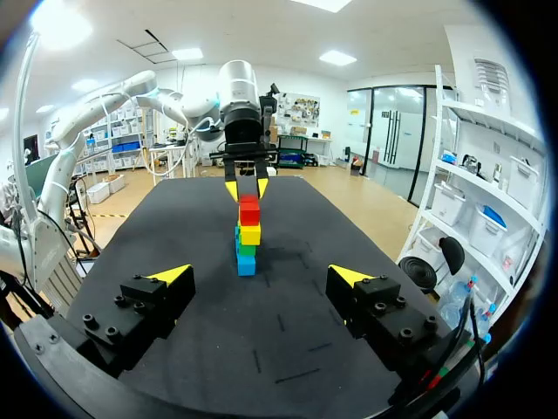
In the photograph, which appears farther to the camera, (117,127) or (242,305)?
(117,127)

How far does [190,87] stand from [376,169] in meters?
4.90

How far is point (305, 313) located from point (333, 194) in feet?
9.24

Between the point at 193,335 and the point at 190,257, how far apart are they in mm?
174

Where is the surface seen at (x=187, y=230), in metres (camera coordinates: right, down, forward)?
(-0.198, 0.070, 0.426)

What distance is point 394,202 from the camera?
106.05 inches

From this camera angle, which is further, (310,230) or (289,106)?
(289,106)

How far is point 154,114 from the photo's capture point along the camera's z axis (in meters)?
3.39

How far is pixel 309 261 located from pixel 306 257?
0.01 metres

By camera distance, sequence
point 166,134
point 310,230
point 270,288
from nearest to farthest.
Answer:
point 270,288 < point 310,230 < point 166,134

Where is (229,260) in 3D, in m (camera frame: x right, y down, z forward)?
(-0.073, 0.114, 0.347)

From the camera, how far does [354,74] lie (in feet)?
11.28

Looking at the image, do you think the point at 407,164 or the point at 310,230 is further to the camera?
the point at 407,164

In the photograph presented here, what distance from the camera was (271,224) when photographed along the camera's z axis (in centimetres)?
48.3

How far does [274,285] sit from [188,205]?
38.9 cm

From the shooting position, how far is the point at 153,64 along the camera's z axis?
9.019ft

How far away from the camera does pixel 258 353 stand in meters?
0.18

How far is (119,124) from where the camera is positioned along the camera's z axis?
122.79 inches

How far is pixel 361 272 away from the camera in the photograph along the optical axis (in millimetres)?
322

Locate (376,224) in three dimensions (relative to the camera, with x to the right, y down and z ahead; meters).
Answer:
(1.375, 0.276, 2.011)

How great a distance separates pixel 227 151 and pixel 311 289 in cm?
28.8

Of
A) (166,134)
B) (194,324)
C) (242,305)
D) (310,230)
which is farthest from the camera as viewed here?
(166,134)

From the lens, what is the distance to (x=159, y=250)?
0.34 meters
